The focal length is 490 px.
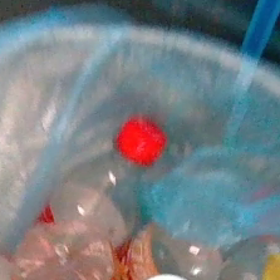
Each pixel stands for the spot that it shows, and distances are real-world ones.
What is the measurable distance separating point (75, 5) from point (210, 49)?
0.25m

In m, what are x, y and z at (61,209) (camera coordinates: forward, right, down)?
(0.336, -0.054, 0.046)

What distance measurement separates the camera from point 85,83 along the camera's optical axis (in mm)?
289

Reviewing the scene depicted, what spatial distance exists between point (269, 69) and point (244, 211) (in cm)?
7.8

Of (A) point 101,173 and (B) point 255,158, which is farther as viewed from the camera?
(A) point 101,173

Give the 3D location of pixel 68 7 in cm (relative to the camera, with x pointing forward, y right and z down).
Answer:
(49.4, -7.4, -13.7)

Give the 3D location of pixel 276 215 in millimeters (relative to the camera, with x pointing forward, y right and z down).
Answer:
(264, 70, 38)

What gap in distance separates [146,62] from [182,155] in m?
0.07

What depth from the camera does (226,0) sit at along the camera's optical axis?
378mm

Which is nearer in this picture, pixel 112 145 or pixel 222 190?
pixel 222 190

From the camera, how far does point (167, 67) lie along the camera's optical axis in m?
0.29

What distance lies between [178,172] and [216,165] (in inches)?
0.92

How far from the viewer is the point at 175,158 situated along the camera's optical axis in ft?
1.04

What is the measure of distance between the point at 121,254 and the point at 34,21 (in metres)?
0.17

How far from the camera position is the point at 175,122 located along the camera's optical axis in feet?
1.04

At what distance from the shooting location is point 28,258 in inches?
11.32

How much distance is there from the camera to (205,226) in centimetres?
28.2

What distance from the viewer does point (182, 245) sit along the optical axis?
28.4 centimetres

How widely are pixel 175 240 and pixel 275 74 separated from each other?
0.354ft

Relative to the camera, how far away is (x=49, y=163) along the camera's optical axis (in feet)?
1.03
